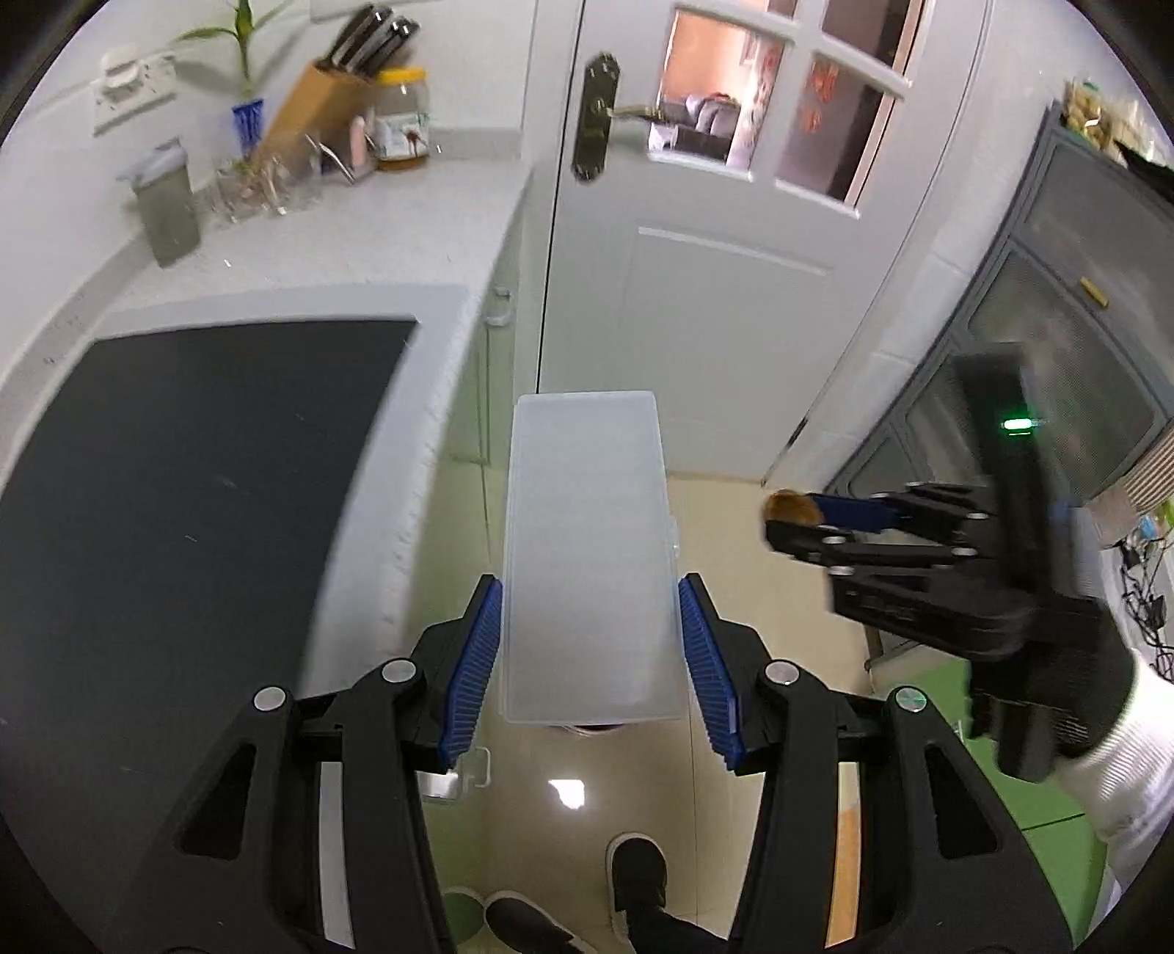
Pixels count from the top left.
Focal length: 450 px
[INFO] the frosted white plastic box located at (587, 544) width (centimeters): 4.9
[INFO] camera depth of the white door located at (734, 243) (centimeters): 73.1
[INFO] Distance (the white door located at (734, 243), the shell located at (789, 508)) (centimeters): 68.9
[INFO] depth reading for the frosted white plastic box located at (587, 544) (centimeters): 12.7
